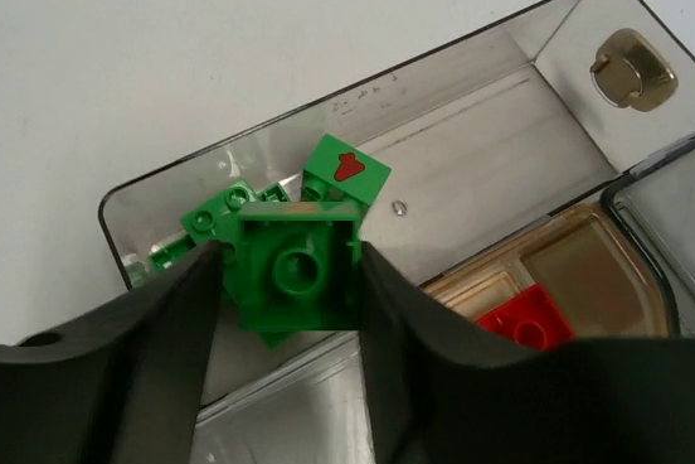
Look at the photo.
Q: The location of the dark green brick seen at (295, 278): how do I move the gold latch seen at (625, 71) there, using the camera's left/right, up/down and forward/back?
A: 146 mm left, then 79 mm down, then 81 mm back
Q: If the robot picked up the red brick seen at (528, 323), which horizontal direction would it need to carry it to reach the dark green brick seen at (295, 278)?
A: Left
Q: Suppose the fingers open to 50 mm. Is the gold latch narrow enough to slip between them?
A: Yes
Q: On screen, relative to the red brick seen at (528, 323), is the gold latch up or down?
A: Up
